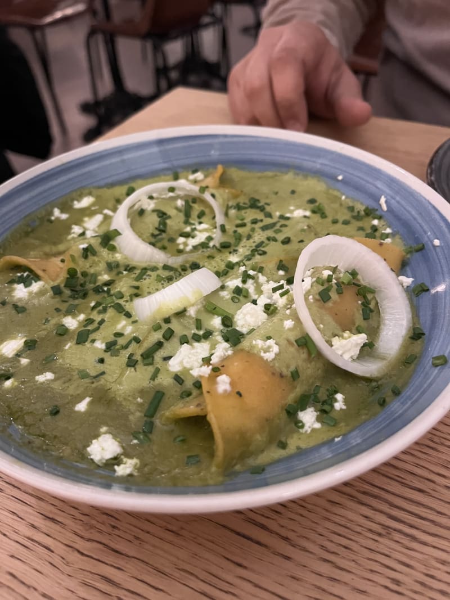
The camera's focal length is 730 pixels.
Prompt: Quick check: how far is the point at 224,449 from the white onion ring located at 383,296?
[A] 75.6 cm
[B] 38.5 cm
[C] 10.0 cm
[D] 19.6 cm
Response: C

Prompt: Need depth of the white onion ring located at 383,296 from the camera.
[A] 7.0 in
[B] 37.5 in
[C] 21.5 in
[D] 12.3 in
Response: D

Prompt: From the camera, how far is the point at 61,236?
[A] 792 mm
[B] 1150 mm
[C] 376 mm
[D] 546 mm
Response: C

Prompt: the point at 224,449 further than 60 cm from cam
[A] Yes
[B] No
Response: B

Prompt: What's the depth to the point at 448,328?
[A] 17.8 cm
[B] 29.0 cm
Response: B

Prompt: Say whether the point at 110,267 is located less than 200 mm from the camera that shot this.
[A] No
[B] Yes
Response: A

